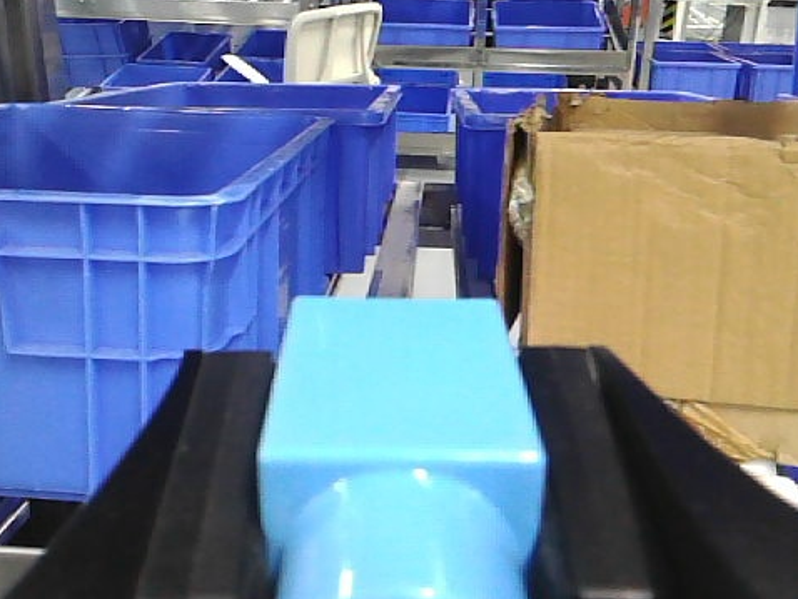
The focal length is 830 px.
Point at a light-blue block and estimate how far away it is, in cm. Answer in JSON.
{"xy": [401, 431], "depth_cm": 9.1}
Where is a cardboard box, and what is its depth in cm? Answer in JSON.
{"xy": [727, 264], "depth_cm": 48.1}
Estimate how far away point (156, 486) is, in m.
0.09
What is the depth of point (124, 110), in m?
0.79
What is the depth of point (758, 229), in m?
0.47
